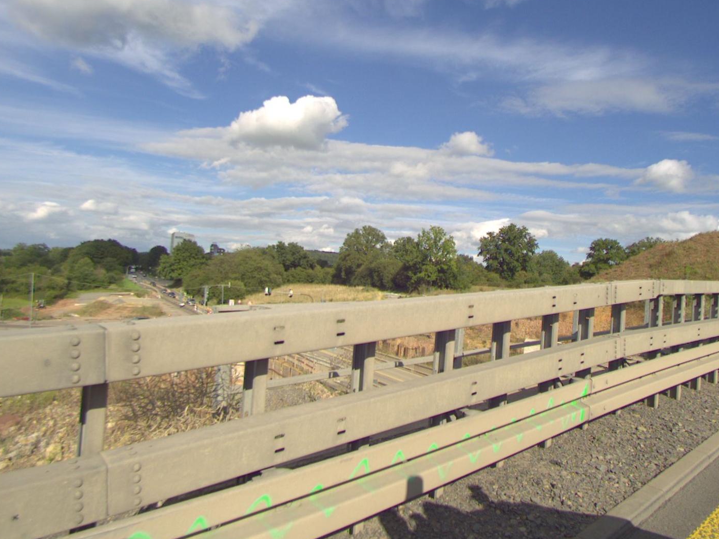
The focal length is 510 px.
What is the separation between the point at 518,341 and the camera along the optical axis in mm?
5357

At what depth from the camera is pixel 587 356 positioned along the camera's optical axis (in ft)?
167

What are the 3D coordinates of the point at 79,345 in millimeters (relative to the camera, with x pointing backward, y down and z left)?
(-53652, 7521, 28690)

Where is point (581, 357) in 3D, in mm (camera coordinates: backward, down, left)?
(-48706, 8201, -21617)

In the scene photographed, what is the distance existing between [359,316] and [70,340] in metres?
35.4

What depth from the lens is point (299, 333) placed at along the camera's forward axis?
245ft

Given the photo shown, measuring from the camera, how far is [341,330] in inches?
2711

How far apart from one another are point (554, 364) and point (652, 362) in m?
37.1

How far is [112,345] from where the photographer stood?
53501 millimetres

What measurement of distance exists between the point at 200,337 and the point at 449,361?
32368mm

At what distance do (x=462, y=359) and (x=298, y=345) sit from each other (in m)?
17.1

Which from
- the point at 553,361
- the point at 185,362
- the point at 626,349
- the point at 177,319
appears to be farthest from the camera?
the point at 177,319

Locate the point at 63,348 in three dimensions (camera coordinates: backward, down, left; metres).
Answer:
(-46.32, 6.71, 26.10)

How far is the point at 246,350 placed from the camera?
174 ft

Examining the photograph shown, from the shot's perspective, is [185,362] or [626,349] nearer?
[626,349]

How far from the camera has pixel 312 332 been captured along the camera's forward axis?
73776 mm

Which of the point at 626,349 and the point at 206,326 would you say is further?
the point at 206,326

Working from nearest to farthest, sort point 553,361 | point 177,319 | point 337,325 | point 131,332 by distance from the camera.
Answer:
point 553,361, point 131,332, point 337,325, point 177,319

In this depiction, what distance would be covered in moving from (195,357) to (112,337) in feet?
35.6

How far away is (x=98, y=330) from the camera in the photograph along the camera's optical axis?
2486 inches

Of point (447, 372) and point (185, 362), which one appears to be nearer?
point (447, 372)

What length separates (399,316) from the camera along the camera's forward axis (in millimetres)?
75865

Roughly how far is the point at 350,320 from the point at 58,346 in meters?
34.6
